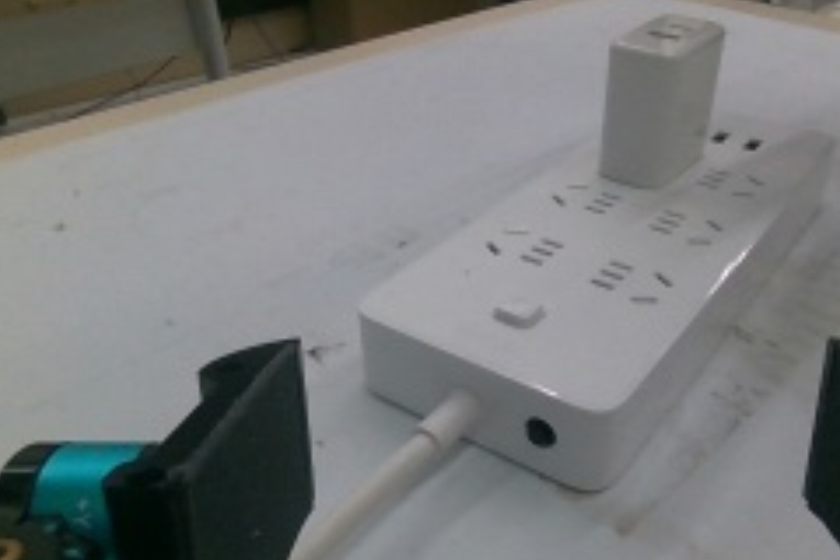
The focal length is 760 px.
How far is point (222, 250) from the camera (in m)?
0.309
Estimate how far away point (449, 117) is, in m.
0.421
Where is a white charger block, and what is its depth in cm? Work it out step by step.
Pixel: (666, 54)
Opposite edges: (642, 188), (672, 16)
Apparent size = sqrt((672 - 642)^2 + (188 - 16)^2) = 175 px
Real size: about 6.2 cm
Distance = focal length * real size / apparent size = 760 * 6.2 / 175 = 26.9 cm
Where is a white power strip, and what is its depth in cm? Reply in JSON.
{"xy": [568, 306], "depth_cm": 22.4}
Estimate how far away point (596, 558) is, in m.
0.190
